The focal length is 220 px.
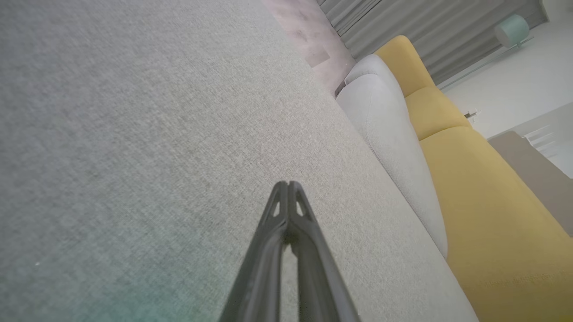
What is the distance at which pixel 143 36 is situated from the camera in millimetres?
139

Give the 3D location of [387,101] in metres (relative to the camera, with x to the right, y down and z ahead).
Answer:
(0.459, -0.316, 0.992)

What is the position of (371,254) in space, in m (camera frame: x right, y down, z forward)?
(0.083, 0.082, 0.214)

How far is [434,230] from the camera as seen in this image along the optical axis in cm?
68.0

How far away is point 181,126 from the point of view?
0.131 metres

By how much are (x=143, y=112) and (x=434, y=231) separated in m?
0.808

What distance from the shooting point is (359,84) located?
3.959 ft

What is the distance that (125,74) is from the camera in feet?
0.394

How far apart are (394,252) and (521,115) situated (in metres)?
2.077

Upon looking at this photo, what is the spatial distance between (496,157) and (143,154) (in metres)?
1.445

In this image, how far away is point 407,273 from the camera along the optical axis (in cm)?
25.4

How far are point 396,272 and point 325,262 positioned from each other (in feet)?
0.725

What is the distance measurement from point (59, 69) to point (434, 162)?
1.505 metres

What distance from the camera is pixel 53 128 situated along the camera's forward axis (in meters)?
0.090

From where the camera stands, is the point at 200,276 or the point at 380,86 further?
the point at 380,86

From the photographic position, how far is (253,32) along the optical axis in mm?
252

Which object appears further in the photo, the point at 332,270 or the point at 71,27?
the point at 71,27

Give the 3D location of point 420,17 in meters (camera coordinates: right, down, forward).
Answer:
(1.704, -1.964, 2.707)

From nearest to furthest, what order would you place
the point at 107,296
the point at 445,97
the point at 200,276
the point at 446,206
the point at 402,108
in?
the point at 107,296 → the point at 200,276 → the point at 446,206 → the point at 402,108 → the point at 445,97

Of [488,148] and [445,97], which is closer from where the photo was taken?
[488,148]

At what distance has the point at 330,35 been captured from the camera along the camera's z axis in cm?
264.0

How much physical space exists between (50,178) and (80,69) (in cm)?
5.9

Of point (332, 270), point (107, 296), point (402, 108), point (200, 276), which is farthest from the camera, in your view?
point (402, 108)
